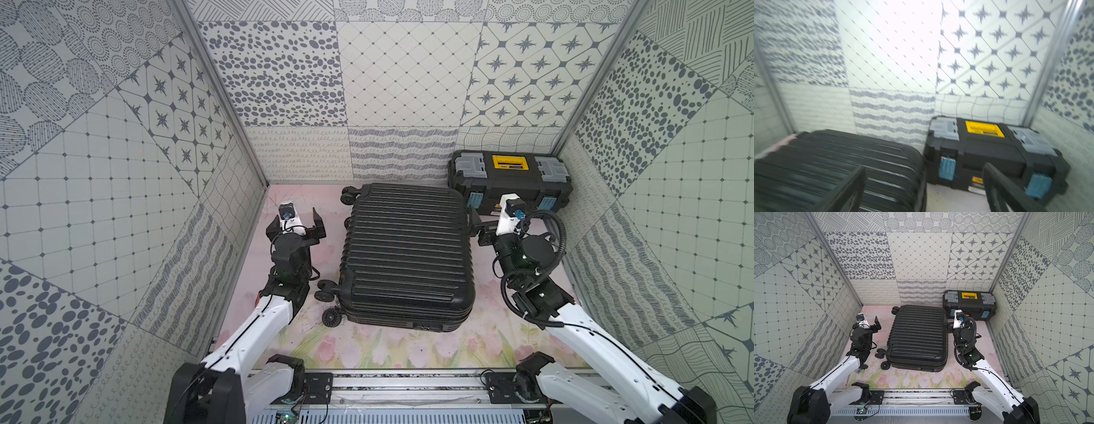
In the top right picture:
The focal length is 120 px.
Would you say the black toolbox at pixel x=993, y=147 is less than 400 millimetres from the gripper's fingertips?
Yes.

